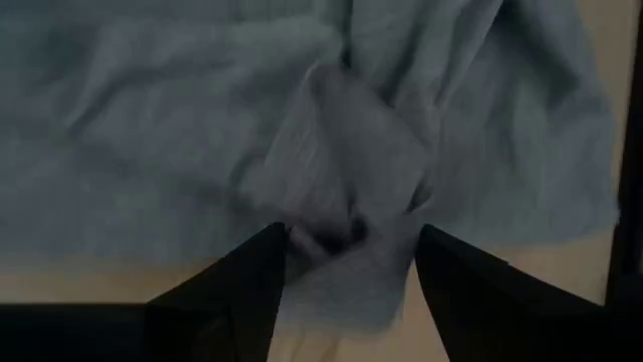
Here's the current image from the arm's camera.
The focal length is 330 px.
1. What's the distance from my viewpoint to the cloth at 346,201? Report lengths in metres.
0.119 metres from the camera.
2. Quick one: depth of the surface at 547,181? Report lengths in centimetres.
About 14.2 centimetres from the camera.
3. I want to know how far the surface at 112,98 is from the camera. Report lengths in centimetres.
It's 11.2 centimetres away.
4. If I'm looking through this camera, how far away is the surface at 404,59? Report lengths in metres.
It's 0.124 metres away.
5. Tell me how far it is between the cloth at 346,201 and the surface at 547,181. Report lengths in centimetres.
That's roughly 9.4 centimetres.
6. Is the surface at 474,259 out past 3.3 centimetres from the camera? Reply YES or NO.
YES.
